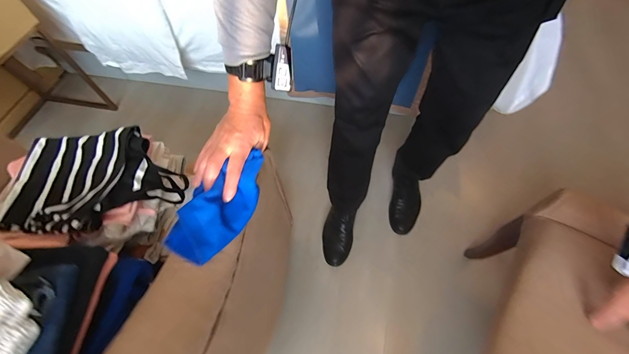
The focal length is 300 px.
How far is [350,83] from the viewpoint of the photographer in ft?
2.065

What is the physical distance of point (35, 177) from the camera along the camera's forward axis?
0.488 m

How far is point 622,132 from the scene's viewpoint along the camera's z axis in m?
1.073

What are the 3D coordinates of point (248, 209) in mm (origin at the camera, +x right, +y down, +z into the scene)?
(-103, 51, 462)

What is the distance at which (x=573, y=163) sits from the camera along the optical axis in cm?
112.3

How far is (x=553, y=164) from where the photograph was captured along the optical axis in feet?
3.779

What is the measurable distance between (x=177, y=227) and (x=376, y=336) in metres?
0.752

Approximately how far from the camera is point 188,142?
1296 millimetres

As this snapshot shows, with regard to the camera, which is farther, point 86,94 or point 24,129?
point 86,94

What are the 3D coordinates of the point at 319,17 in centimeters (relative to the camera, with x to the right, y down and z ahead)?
(1.6, -46.8, 87.1)

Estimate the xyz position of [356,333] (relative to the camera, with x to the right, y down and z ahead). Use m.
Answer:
(0.129, 0.478, 0.907)

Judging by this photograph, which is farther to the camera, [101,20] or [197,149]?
[197,149]

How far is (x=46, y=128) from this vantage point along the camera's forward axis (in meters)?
1.306

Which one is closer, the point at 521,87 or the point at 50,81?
the point at 521,87

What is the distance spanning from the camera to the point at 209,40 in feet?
3.394

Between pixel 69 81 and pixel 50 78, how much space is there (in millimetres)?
80

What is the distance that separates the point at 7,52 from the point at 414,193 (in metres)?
1.433

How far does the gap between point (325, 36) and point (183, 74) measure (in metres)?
0.544

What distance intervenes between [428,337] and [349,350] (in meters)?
0.243

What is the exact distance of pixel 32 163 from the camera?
0.496m

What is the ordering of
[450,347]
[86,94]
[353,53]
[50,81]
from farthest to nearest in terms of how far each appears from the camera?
1. [86,94]
2. [50,81]
3. [450,347]
4. [353,53]

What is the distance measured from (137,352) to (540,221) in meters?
0.741

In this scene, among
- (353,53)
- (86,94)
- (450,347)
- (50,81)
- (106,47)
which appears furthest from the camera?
(86,94)
